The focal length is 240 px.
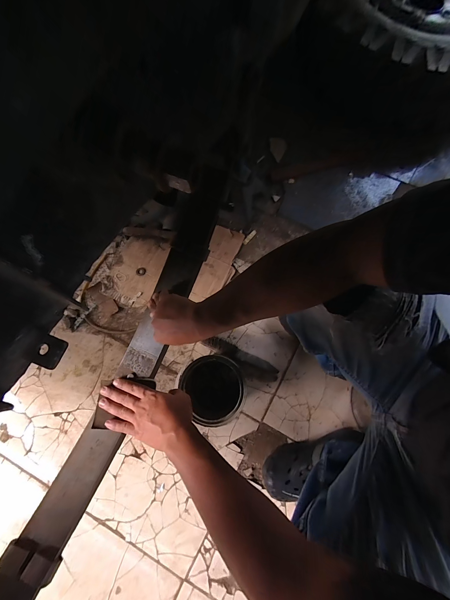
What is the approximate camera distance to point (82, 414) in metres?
0.669

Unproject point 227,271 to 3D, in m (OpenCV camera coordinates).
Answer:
(0.006, -0.089, 0.757)

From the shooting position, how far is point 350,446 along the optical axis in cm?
54.9

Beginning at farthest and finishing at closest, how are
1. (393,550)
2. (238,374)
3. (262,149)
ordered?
(262,149) → (238,374) → (393,550)

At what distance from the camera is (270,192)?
79.1 cm

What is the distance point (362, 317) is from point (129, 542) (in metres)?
0.786

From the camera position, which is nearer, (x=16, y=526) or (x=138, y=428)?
(x=138, y=428)

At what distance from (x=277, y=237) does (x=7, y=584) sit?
869 mm

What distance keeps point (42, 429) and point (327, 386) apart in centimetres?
79.6

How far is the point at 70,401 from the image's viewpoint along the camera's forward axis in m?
0.679

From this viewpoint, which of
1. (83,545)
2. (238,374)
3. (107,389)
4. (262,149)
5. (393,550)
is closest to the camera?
(393,550)

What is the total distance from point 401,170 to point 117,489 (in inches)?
50.76

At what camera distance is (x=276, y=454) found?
24.33 inches

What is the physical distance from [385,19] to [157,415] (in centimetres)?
107.9

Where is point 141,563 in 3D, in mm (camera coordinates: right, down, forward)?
(-208, 657, 599)

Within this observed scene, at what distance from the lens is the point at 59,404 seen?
26.66 inches

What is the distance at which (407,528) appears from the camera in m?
0.307

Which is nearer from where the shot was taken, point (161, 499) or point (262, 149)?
point (161, 499)

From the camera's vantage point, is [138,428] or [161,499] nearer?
[138,428]

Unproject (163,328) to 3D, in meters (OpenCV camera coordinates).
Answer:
(-0.096, 0.044, 0.374)

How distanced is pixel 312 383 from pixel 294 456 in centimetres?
18.7

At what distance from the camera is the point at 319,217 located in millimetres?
786

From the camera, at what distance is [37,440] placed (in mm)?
657
